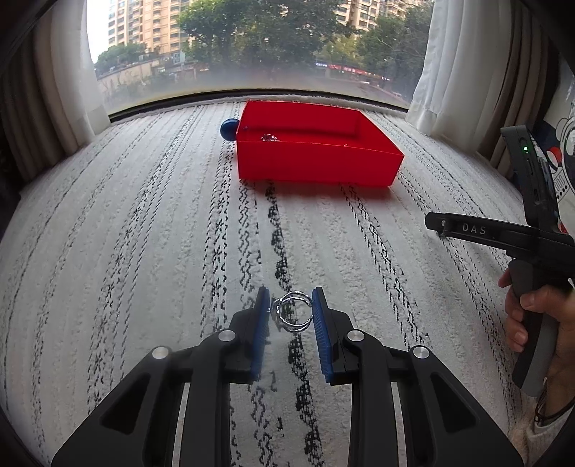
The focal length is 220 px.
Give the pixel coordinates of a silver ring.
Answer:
[292, 311]

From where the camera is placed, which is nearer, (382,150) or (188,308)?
(188,308)

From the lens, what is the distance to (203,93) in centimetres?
47.9

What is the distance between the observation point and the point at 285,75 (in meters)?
0.486

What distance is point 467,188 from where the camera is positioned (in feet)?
1.055

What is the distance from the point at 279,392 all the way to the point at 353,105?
66.2 centimetres

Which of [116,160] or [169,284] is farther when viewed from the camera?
[116,160]

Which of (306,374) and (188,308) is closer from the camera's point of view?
(306,374)

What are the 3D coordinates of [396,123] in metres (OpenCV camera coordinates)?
(0.309, -0.327, 0.508)

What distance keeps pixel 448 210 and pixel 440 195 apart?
0.116ft

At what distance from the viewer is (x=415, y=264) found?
19.1cm

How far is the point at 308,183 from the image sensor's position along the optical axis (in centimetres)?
25.9

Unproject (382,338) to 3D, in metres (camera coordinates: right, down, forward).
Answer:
(0.072, 0.075, 0.143)

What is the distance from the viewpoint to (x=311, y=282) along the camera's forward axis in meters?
0.173

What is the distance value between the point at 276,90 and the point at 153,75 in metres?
0.360

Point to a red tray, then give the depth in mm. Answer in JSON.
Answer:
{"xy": [316, 169], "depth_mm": 245}

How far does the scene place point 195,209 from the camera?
0.710 ft

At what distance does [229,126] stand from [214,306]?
0.235 meters

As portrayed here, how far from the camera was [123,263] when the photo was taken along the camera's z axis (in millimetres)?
166

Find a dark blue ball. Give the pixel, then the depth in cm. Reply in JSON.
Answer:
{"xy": [229, 129], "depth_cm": 26.9}

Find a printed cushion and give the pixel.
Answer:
(561, 158)
